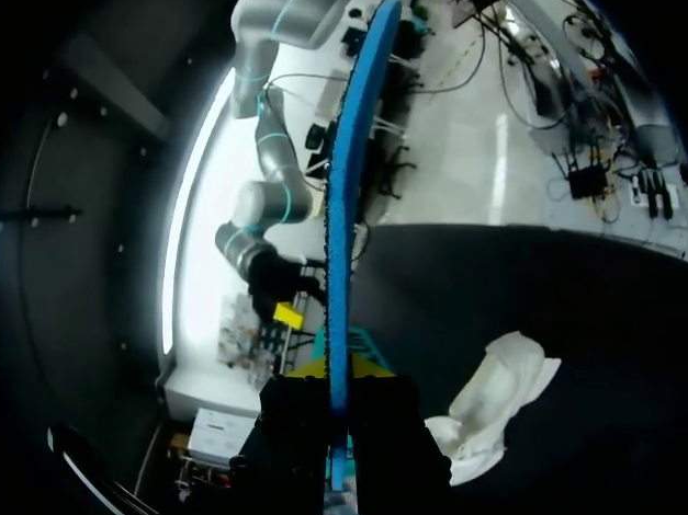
1. Between the insole near 338,216 and the shoe near 491,408, what's the distance? Roughly is fine.
About 1 foot.
2. Which is further off, the shoe near 491,408 or point 199,267?
Point 199,267.
3. What's the spatial distance between point 179,299 and point 340,335? Roughly is fine.
About 12 feet.
4. Distance to point 412,181 exceeds distance to the insole near 338,216 by how much? Roughly is fine.
About 7 feet.
5. Camera-wise, point 179,299 or point 167,254, which is closer?
Point 167,254.
6. Where along the depth axis is point 256,399, counting from the camera? Roughly is fine.
About 9 feet.
7. In this picture, how far from the camera is point 225,306? Roughly is fine.
About 10 feet.
